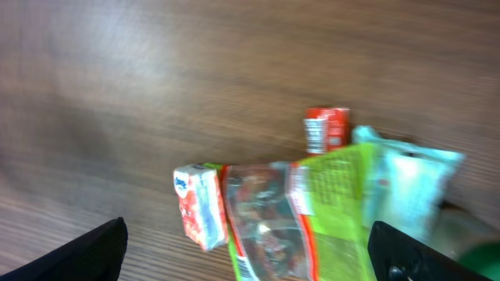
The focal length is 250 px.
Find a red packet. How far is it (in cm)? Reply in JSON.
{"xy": [326, 119], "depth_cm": 23.8}
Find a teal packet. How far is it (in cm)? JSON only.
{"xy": [414, 168], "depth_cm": 20.5}
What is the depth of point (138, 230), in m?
0.299
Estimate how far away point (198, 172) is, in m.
0.233
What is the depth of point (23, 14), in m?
0.278
